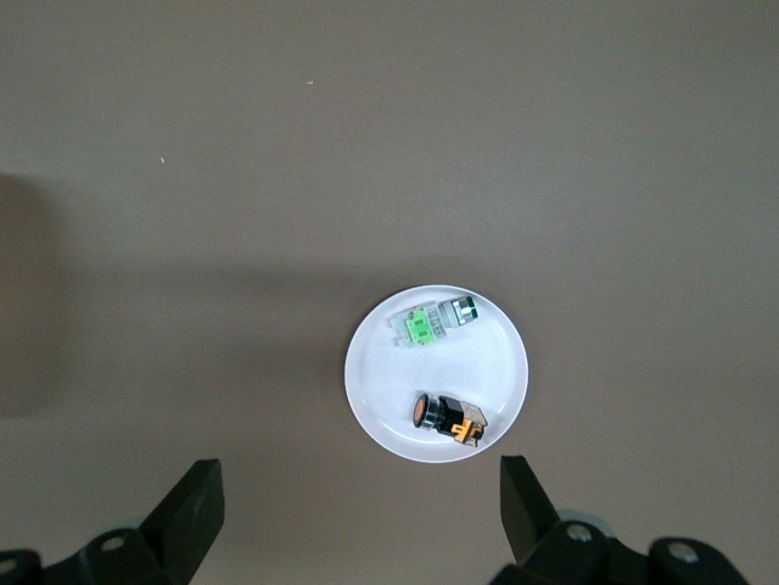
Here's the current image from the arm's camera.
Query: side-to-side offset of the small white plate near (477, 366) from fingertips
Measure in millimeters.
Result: 102 right
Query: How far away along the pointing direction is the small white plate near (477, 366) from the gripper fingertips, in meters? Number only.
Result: 0.318
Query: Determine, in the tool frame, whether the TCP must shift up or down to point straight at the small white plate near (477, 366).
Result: down
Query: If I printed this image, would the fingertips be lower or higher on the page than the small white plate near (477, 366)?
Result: lower
